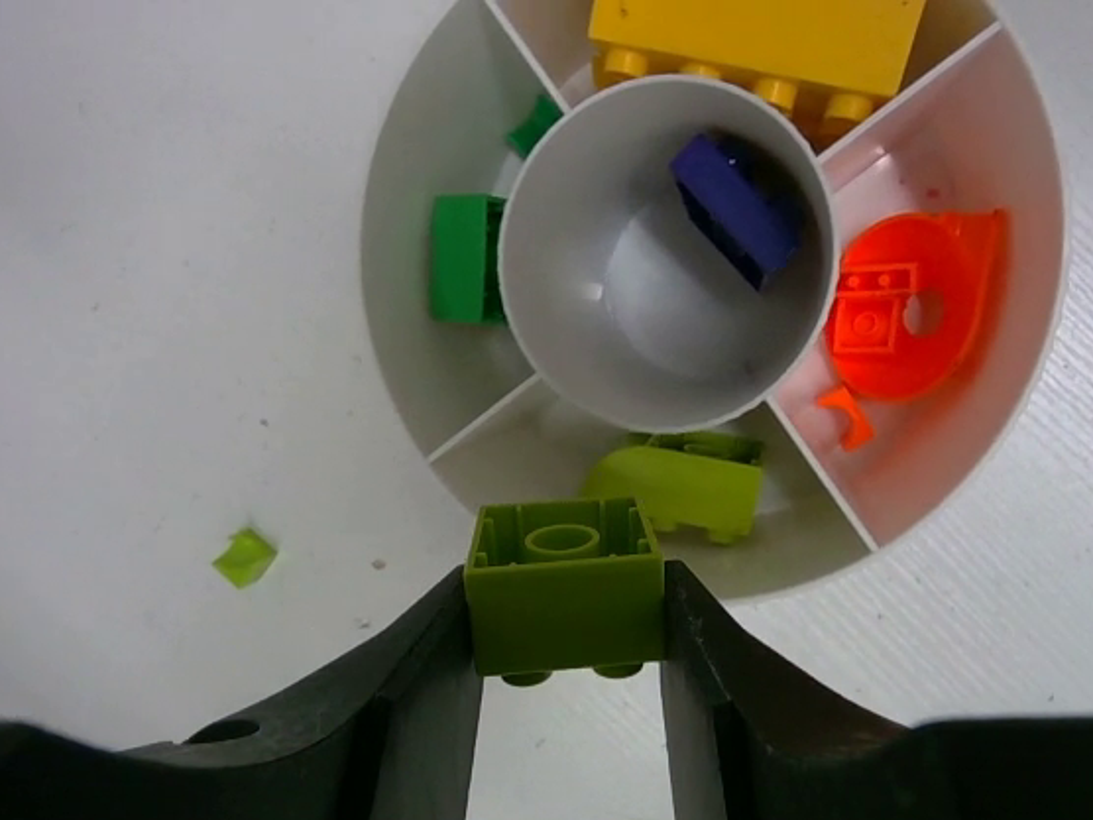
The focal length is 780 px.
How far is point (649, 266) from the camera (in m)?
0.23
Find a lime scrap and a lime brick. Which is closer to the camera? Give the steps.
Lime scrap: pixel (244, 559), depth ≈ 30.5 cm
Lime brick: pixel (563, 586), depth ≈ 12.4 cm
Depths: 12.4 < 30.5
Answer: lime brick
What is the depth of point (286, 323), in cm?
28.9
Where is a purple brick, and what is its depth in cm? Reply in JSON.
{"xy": [736, 207], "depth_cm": 15.9}
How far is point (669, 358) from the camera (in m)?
0.23
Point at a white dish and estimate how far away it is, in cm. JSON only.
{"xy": [405, 345], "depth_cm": 19.3}
